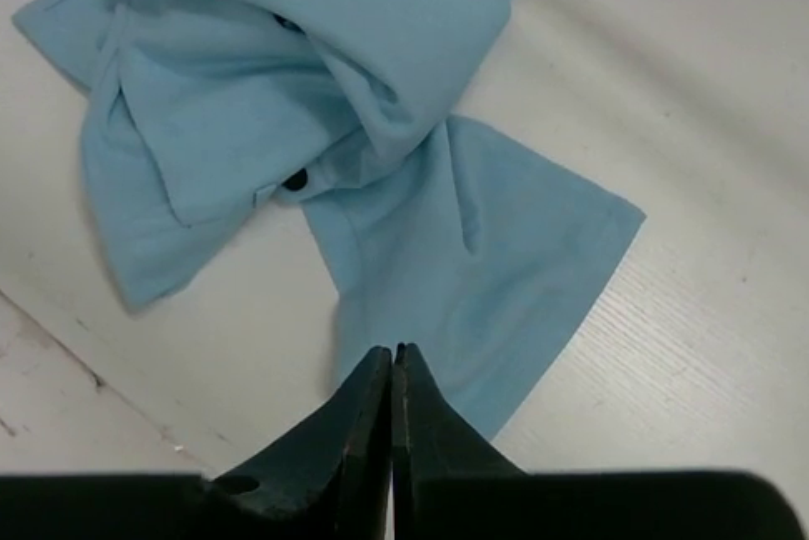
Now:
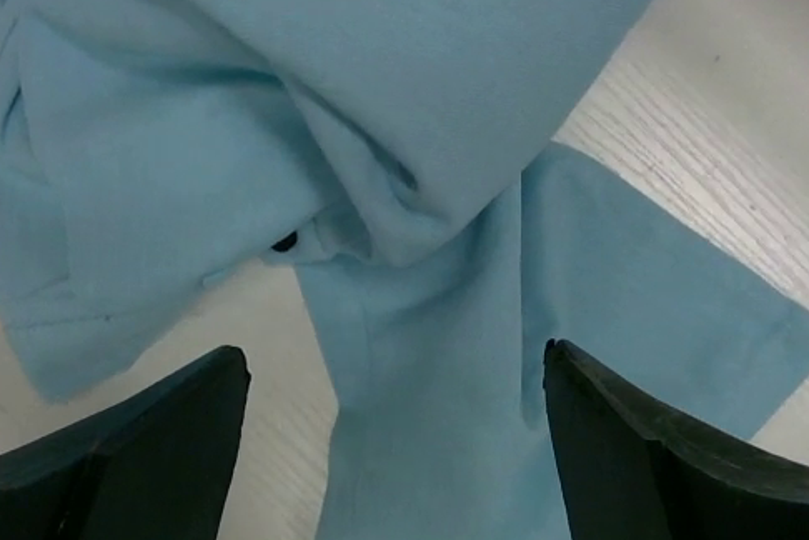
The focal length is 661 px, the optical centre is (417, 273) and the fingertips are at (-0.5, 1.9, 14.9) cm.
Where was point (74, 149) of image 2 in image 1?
[167, 123]
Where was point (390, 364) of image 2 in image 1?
[374, 253]
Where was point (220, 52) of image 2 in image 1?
[271, 46]
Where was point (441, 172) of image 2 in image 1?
[409, 90]
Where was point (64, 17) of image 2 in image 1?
[159, 43]
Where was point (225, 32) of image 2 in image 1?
[282, 22]
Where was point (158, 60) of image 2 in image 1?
[226, 61]
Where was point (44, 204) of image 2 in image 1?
[139, 167]
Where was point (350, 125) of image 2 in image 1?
[356, 67]
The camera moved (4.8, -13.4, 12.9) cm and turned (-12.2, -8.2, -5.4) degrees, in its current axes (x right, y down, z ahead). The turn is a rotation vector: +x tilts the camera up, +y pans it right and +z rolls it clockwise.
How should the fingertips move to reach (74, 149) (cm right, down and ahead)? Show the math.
In image 1: (167, 123)
Lens distortion: small
Without the rotation = (167, 123) rotated by (12.2, 8.2, 5.4) degrees = (278, -45)
Parallax in x = 278 - 74 = 204 px
Pixels from centre = 278 - 417 = -139 px
Depth = (focal length * move right - pixels from centre * move ahead) / parallax = (661 * 4.8 - (-139) * 12.9) / 204 = (3172.8 - (-1793.1)) / 204 = 4965.9 / 204 = 24.3 cm
Right of the camera: about -12.8 cm
Down from the camera: about -4.6 cm
Offset = (right, down, depth) - fingertips = (-12.8, -4.6, 24.3) - (-0.5, 1.9, 14.9) = (-12.3, -6.5, 9.4) cm
Between the fingers? no
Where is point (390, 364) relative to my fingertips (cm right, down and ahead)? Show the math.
In image 1: (374, 253)
Lens distortion: small
Without the rotation = (374, 253) rotated by (12.2, 8.2, 5.4) degrees = (478, 109)
Parallax in y = 109 - 364 = -255 px
Pixels from centre = 109 - 273 = -164 px
Depth = (focal length * move down - pixels from centre * move ahead) / parallax = (661 * (-13.4) - (-164) * 12.9) / (-255) = (-8857.4 - (-2115.6)) / (-255) = -6741.8 / (-255) = 26.4 cm
Right of the camera = (x - centre x) * depth / focal length = (390 - 417) * 26.4 / 661 = -1.1 cm
Down from the camera = (y - centre y) * depth / focal length = (364 - 273) * 26.4 / 661 = 3.6 cm
Offset = (right, down, depth) - fingertips = (-1.1, 3.6, 26.4) - (-0.5, 1.9, 14.9) = (-0.6, 1.7, 11.5) cm
Between the fingers? no
